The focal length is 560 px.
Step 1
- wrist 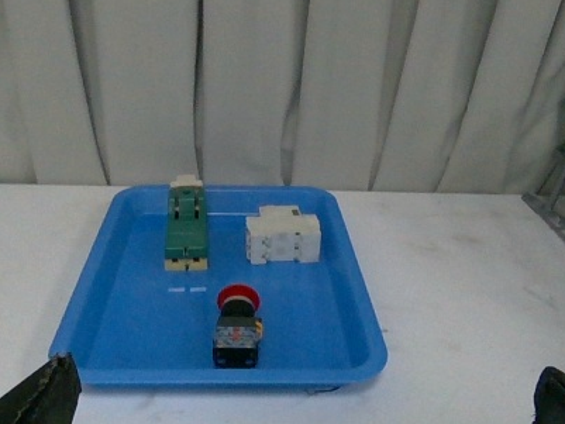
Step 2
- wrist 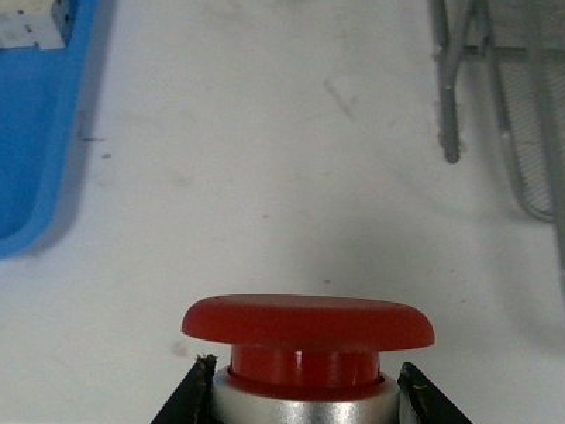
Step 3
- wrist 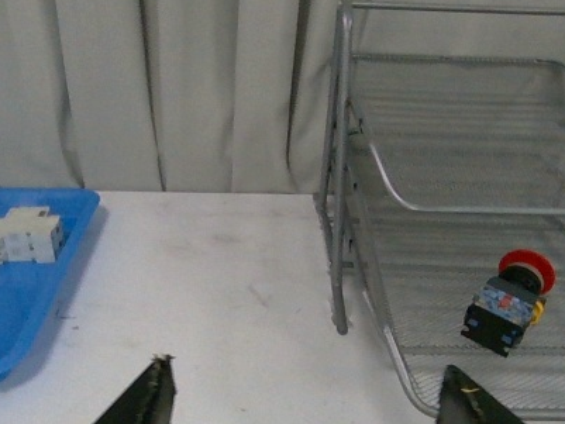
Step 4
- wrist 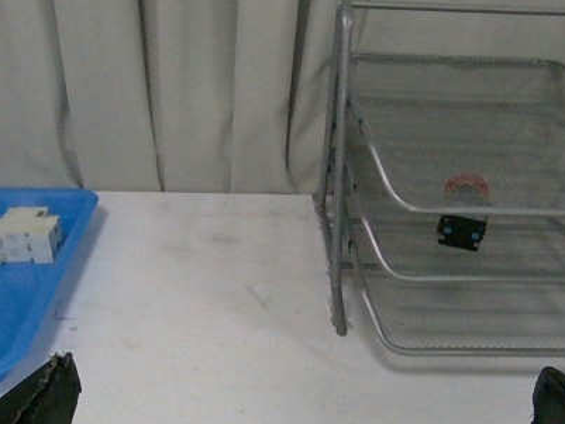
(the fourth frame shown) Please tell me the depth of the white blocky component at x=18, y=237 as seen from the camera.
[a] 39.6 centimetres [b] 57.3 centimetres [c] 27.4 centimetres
[b]
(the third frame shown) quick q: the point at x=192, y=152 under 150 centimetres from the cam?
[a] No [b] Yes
[b]
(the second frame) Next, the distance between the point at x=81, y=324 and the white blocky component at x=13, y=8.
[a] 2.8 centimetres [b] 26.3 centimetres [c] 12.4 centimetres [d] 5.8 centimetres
[b]
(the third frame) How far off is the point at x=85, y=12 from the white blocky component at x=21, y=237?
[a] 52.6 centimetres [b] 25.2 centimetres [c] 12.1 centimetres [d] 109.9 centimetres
[b]
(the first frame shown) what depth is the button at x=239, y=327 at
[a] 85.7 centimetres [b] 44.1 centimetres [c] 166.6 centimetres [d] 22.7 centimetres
[b]
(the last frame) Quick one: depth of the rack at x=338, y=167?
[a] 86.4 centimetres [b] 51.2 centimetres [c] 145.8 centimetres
[b]
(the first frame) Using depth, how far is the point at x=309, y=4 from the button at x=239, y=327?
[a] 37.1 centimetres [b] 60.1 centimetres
[a]
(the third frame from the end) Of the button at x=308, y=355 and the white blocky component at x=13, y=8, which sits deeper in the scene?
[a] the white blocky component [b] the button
[a]
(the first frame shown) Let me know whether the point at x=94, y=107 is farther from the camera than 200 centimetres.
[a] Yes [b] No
[b]
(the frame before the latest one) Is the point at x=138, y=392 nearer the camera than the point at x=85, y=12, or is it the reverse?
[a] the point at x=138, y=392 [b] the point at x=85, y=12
[a]
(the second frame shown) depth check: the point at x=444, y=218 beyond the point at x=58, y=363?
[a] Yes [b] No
[a]
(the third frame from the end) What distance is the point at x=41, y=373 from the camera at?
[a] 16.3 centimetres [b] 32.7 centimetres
[b]
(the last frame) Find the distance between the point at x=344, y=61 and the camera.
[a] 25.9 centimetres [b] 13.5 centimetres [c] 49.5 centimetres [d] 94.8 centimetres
[c]
